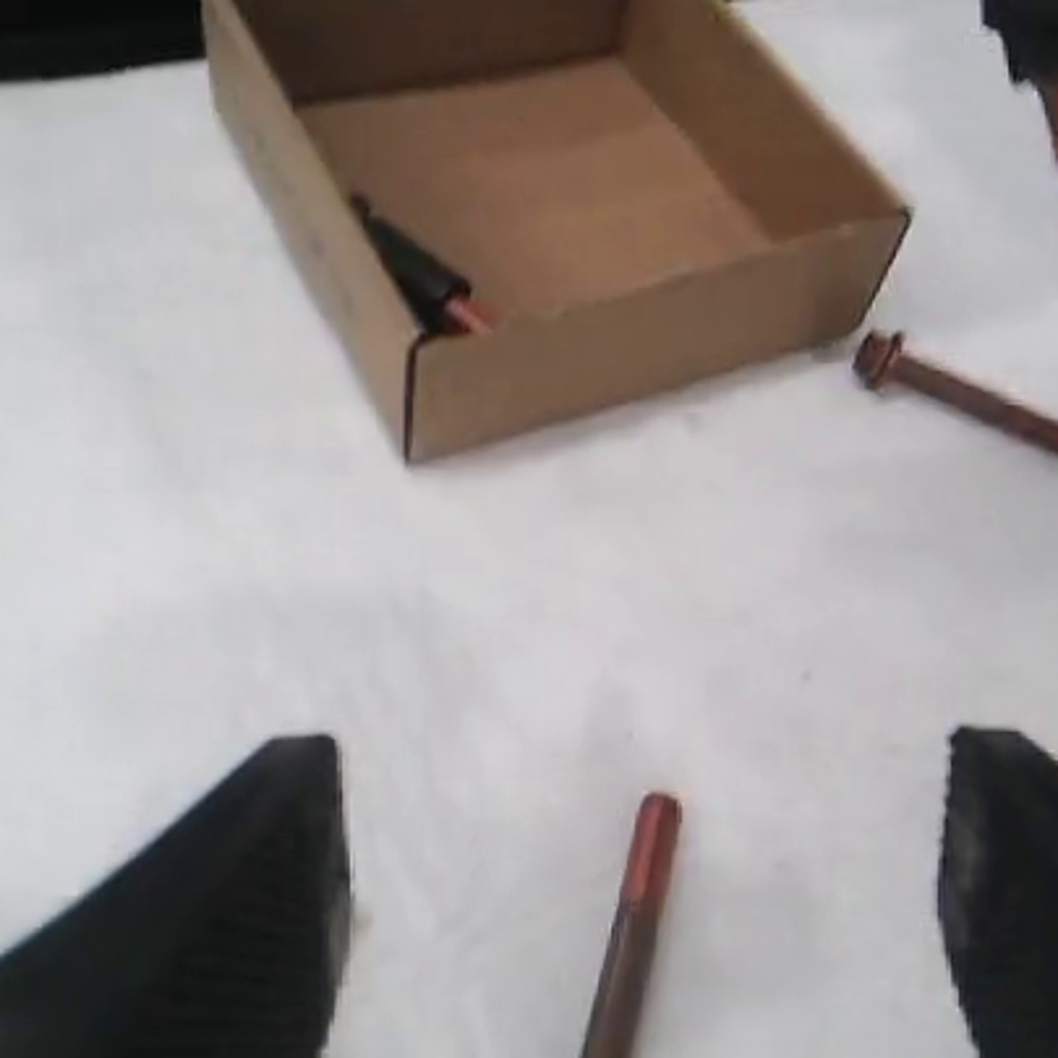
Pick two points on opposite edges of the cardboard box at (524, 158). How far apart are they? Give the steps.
Real size ≈ 15.3 cm
Endpoints: (284, 228), (793, 80)
Size in pixels = √((793 − 284)² + (228 − 80)²) = 530 px
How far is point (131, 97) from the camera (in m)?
0.400
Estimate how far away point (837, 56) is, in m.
0.480
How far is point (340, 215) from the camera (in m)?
0.313
